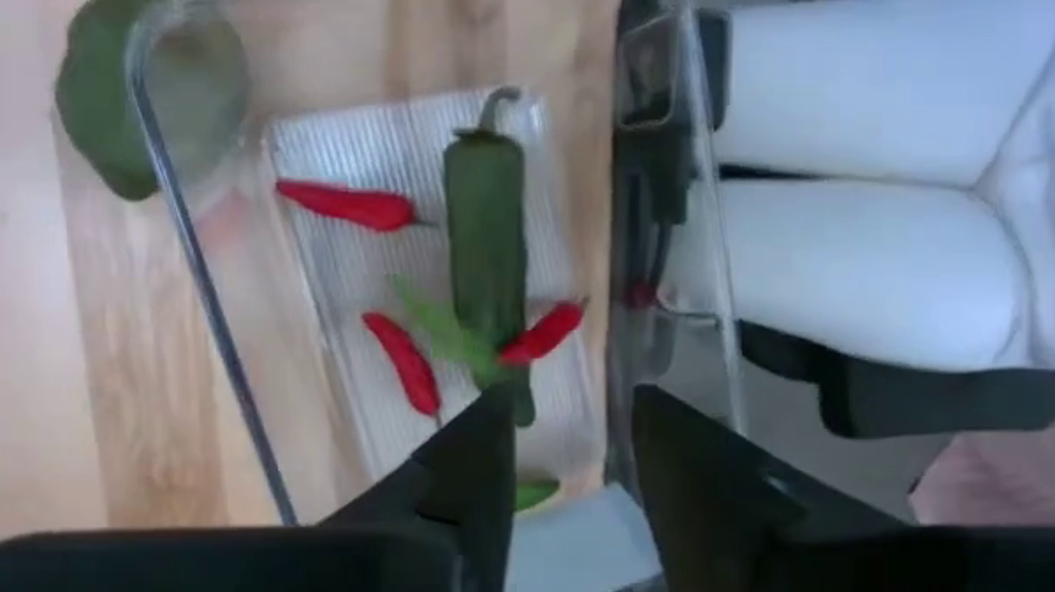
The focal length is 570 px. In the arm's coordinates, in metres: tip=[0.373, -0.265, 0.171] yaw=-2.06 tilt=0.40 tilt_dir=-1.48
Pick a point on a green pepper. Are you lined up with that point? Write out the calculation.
Green pepper: pixel (484, 157)
Spot straight below the gripper: (429, 314)
Error right in the image ≈ 0.018 m
Error up in the image ≈ 0.066 m
Image right, in the arm's axes = (cos(yaw), sin(yaw)) = (cos(-2.06), sin(-2.06)) = (-0.470, -0.883)
Image up, in the arm's axes = (-sin(yaw), cos(yaw)) = (0.883, -0.470)
Move = error right × image right + error up × image up = 0.018 × (-0.470, -0.883) + 0.066 × (0.883, -0.470) = (0.050, -0.047) m
Goal = tip + move = (0.373, -0.265) + (0.050, -0.047) = (0.423, -0.312) m
Length of the move = √(0.050² + (-0.047)²) = 0.069 m
Lined up (within 0.02 m)? 0.069 ≥ 0.02, so no
